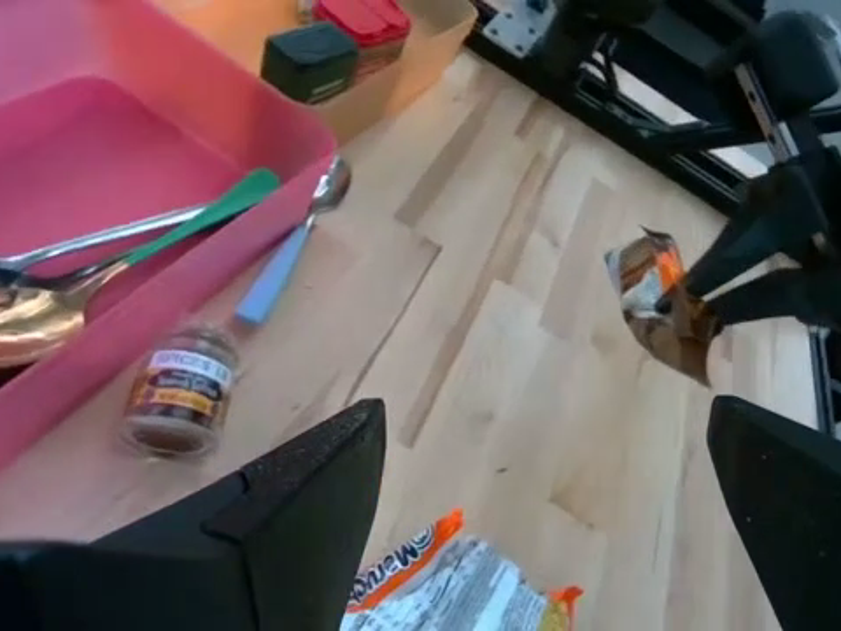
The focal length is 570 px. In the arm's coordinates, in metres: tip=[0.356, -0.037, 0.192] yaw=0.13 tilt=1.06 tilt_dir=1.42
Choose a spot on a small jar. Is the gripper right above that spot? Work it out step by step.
Small jar: pixel (184, 382)
Where the gripper would land: (326, 608)
Gap right in the image: about -0.084 m
Gap up in the image: about 0.077 m
Image right, in the arm's axes = (cos(yaw), sin(yaw)) = (cos(0.13), sin(0.13)) = (0.992, 0.130)
Image up, in the arm's axes = (-sin(yaw), cos(yaw)) = (-0.130, 0.992)
Move = gap right * image right + gap up * image up = -0.084 * (0.992, 0.130) + 0.077 * (-0.130, 0.992) = (-0.093, 0.065) m
Goal = tip + move = (0.356, -0.037) + (-0.093, 0.065) = (0.263, 0.028) m
Length of the move = sqrt((-0.093)^2 + 0.065^2) = 0.113 m
Lined up (within 0.02 m)? 0.113 >= 0.02, so no
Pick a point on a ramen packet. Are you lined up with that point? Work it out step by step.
Ramen packet: pixel (675, 326)
Where the gripper would land: (326, 608)
Gap right in the image: about 0.107 m
Gap up in the image: about 0.098 m
Image right, in the arm's axes = (cos(yaw), sin(yaw)) = (cos(0.13), sin(0.13)) = (0.992, 0.130)
Image up, in the arm's axes = (-sin(yaw), cos(yaw)) = (-0.130, 0.992)
Move = gap right * image right + gap up * image up = 0.107 * (0.992, 0.130) + 0.098 * (-0.130, 0.992) = (0.093, 0.111) m
Goal = tip + move = (0.356, -0.037) + (0.093, 0.111) = (0.449, 0.074) m
Length of the move = sqrt(0.093^2 + 0.111^2) = 0.145 m
Lined up (within 0.02 m)? 0.145 >= 0.02, so no
